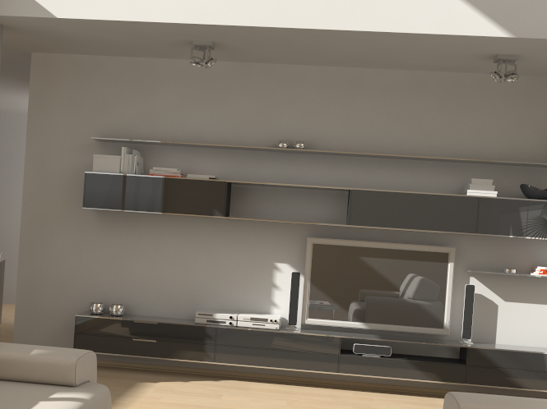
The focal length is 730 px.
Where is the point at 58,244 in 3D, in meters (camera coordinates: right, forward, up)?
(-1.89, 6.34, -0.35)

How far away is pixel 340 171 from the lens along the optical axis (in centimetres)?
623

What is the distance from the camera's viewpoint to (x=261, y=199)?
6257 millimetres

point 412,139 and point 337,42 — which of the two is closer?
point 337,42

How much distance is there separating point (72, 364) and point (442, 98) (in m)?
3.98

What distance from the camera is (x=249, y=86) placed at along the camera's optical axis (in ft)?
20.7

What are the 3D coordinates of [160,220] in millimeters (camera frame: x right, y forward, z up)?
(-978, 6298, -140)

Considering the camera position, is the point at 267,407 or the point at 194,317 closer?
the point at 267,407

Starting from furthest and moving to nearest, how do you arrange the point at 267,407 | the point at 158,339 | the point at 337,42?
1. the point at 158,339
2. the point at 337,42
3. the point at 267,407

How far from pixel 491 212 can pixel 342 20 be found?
1.95 m

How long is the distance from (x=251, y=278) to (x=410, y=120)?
189 centimetres

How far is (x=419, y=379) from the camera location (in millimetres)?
5820

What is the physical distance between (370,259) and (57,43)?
10.4 ft

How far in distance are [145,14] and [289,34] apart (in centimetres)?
104

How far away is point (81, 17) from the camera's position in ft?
17.3

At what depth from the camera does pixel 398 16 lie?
5155mm

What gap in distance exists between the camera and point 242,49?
19.3ft

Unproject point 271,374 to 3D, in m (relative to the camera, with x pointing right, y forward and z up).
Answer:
(-0.02, 6.17, -1.46)

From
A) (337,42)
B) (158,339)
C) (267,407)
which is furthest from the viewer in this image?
(158,339)

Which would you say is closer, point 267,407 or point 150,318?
point 267,407

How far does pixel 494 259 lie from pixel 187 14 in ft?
10.4

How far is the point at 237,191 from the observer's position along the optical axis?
6.27 meters

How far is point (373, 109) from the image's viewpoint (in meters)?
6.24
